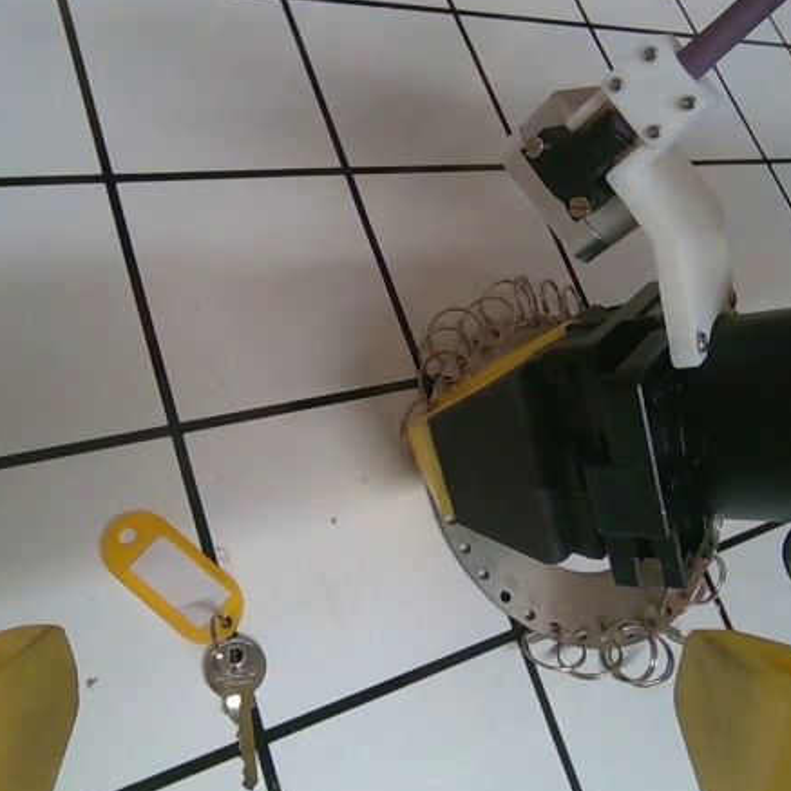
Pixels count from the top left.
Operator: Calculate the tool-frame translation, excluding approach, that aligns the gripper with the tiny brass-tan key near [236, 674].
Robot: Go 41 mm to the left and 97 mm down.
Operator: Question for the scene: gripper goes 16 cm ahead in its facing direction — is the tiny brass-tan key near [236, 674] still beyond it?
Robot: no
